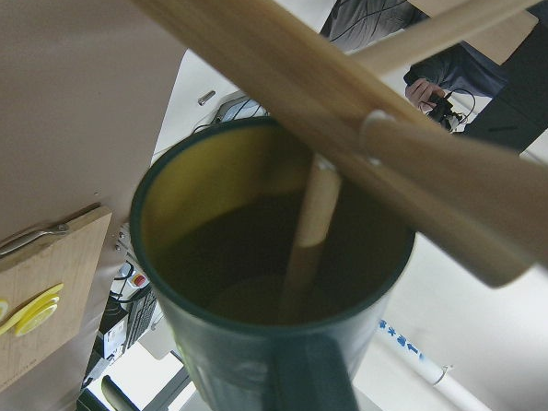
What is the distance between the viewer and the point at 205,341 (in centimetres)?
10.2

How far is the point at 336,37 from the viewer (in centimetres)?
117.3

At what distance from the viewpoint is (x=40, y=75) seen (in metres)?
0.333

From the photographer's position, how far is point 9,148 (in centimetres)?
35.7

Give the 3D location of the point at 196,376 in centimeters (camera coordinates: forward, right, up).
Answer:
(12.5, -2.3, -5.0)

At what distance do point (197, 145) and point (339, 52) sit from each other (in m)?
0.054

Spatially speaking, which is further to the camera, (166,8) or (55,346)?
(55,346)

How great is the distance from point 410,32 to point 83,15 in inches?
11.39

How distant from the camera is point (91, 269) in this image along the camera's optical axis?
61.5cm

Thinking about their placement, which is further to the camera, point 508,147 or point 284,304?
point 508,147

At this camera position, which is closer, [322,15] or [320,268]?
[320,268]

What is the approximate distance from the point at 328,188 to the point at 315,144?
0.046 ft

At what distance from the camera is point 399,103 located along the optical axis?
0.104 metres

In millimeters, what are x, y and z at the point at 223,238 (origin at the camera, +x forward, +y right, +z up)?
(168, -20, -13)

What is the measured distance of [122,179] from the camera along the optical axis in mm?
546

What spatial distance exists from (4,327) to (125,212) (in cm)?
20.4

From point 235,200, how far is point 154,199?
3.7 cm

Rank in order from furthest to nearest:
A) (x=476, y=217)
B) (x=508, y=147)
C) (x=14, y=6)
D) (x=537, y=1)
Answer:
(x=508, y=147), (x=14, y=6), (x=537, y=1), (x=476, y=217)

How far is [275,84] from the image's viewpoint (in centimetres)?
11.0

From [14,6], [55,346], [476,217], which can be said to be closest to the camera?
[476,217]

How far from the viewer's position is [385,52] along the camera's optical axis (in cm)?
12.1

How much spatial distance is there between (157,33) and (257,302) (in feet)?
1.072

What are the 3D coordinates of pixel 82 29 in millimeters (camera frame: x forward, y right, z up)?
(336, -149, 137)
